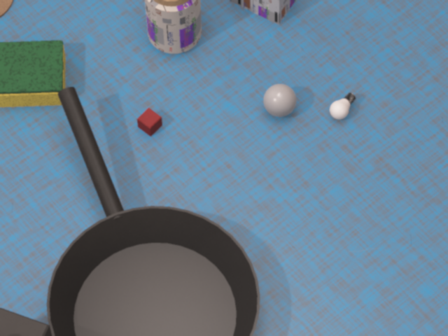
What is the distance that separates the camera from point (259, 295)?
79.57 inches

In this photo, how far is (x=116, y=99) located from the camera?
2203mm

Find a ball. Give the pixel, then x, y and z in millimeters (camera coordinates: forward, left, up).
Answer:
(279,100), at (2157, -67, 81)

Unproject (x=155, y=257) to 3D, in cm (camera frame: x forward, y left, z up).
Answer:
(209.2, 7.9, -10.4)

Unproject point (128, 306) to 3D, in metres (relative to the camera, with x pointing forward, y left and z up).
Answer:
(2.062, 0.109, -0.158)

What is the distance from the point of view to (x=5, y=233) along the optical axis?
6.937ft

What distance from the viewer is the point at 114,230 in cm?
208.2

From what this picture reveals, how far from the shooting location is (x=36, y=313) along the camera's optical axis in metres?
2.063

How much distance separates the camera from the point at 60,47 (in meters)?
2.198

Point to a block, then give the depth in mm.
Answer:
(149, 122), 2162 mm

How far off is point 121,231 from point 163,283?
0.257 feet

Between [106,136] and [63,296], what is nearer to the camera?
[63,296]

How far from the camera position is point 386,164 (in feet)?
7.066

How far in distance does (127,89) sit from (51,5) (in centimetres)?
15.9

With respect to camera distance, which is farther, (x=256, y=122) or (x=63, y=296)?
(x=256, y=122)

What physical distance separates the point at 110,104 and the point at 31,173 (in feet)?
0.433

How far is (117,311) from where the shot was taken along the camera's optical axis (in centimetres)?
205.9

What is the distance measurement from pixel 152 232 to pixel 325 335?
23.5cm
